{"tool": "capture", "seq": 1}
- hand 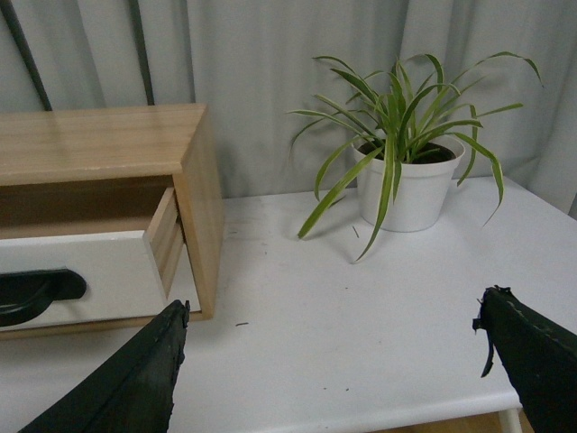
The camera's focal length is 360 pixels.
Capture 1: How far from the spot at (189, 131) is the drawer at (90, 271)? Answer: 22.5 centimeters
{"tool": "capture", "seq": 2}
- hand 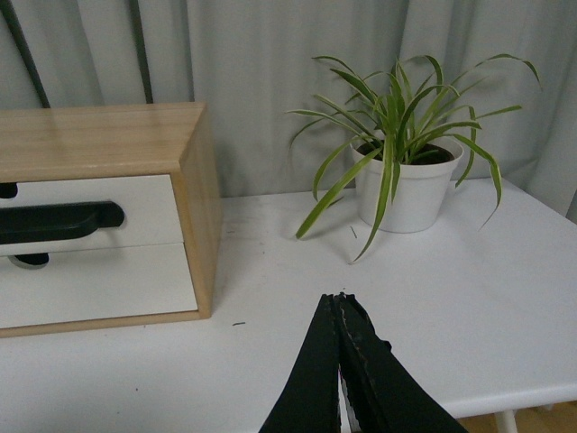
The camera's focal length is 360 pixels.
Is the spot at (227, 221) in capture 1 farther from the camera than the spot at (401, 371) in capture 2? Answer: yes
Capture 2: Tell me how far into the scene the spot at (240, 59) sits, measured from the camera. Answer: 58.5 centimeters
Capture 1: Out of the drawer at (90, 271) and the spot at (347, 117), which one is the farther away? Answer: the spot at (347, 117)
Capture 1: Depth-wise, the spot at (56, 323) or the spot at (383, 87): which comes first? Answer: the spot at (56, 323)
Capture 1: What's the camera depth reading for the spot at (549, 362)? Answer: 7.6 centimeters
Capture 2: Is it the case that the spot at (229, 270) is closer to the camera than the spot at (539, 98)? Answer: yes
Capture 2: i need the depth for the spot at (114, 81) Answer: 57.0 centimeters
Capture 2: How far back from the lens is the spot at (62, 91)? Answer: 57.2 centimeters
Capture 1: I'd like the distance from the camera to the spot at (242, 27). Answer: 56.1 centimeters
